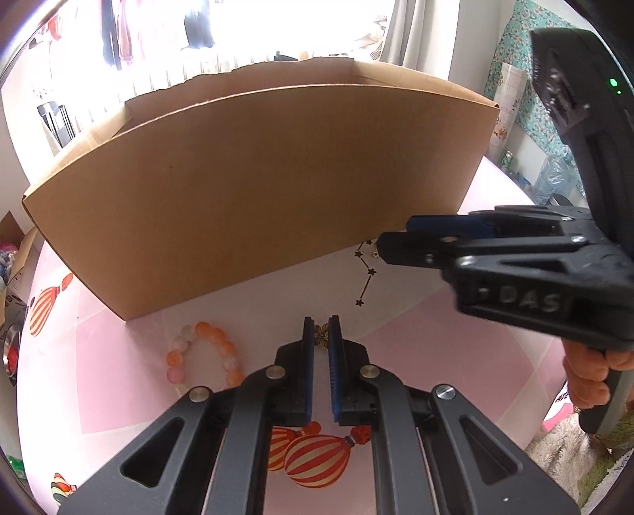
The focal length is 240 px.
Behind the spot at pixel <303, 464>, at a greater camera distance, sits the spot at pixel <501, 198>, by 6.2 in.
The spot at pixel <203, 98> lies at roughly 8.3 in from the camera.
The real-world distance between the spot at pixel <157, 375> and the spot at pixel <303, 464> is approximately 3.9 in.
The depth at the spot at pixel <367, 283> is 6.4 in.
As far as I can tell, the spot at pixel <289, 184> is 4.4 in from the camera.
The estimated depth of the spot at pixel <157, 375> from the camera is 4.6 in.
